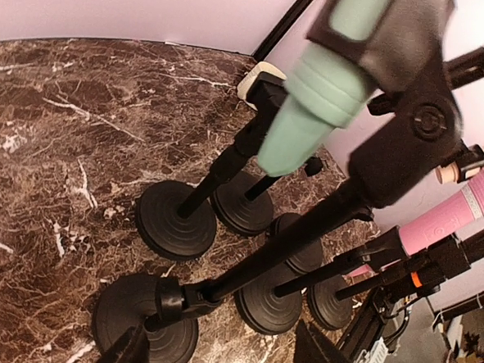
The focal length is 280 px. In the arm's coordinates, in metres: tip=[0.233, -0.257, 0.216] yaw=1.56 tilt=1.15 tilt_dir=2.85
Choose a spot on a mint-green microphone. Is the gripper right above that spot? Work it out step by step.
Mint-green microphone: at (328, 88)
Going straight down, the gripper lands at: (112, 355)
Offset right in the image: about 0.001 m
Offset up in the image: about 0.065 m
Image right, in the arm's axes = (cos(yaw), sin(yaw)) = (cos(1.56), sin(1.56)) = (0.011, 1.000)
Image up, in the arm's axes = (-sin(yaw), cos(yaw)) = (-1.000, 0.011)
Move = offset right * image right + offset up * image up = 0.001 * (0.011, 1.000) + 0.065 * (-1.000, 0.011) = (-0.065, 0.002) m
Goal = tip + move = (0.233, -0.257) + (-0.065, 0.002) = (0.168, -0.255) m
Length of the move = sqrt((-0.065)^2 + 0.002^2) = 0.065 m
Lined up (within 0.02 m)? 0.065 >= 0.02, so no
